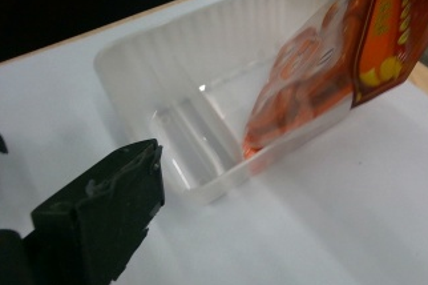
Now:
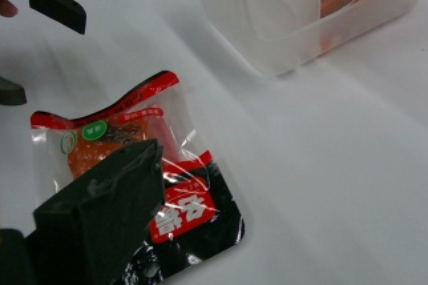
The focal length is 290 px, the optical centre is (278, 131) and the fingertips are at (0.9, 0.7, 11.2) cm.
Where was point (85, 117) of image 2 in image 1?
out of view
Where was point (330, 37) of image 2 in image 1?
[262, 162]
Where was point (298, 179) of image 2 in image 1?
out of view
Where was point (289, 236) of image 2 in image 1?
out of view
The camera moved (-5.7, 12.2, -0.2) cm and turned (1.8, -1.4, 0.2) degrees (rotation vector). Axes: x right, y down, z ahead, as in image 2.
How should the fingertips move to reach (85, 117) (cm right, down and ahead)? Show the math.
Same point in image 1: out of view, so can't triangulate
Estimated depth: about 21.3 cm
Right of the camera = (x - centre x) * depth / focal length = (85 - 278) * 21.3 / 290 = -14.2 cm
Down from the camera = (y - centre y) * depth / focal length = (117 - 131) * 21.3 / 290 = -1.0 cm
Offset = (right, down, depth) - fingertips = (-14.2, -1.0, 21.3) - (0.9, 0.7, 11.2) = (-15.1, -1.7, 10.1) cm
Is that point where the fingertips would close? no
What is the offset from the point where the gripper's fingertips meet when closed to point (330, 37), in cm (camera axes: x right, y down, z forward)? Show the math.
Same point in image 1: (262, 162)
Lens distortion: small
Corrected for the turn = (262, 162) rotated by (-1.8, 1.4, -0.2) degrees = (269, 171)
Shift in y = 171 - 37 = 134 px
Pixels from centre = 171 - 131 = 40 px
Depth = (focal length * move down - pixels from centre * move ahead) / shift = (290 * 12.2 - 40 * (-0.2)) / 134 = (3538 - (-8)) / 134 = 3546 / 134 = 26.5 cm
Right of the camera = (x - centre x) * depth / focal length = (330 - 278) * 26.5 / 290 = 4.8 cm
Down from the camera = (y - centre y) * depth / focal length = (37 - 131) * 26.5 / 290 = -8.6 cm
Offset = (right, down, depth) - fingertips = (4.8, -8.6, 26.5) - (0.9, 0.7, 11.2) = (3.9, -9.3, 15.3) cm
Is that point where the fingertips would close? no
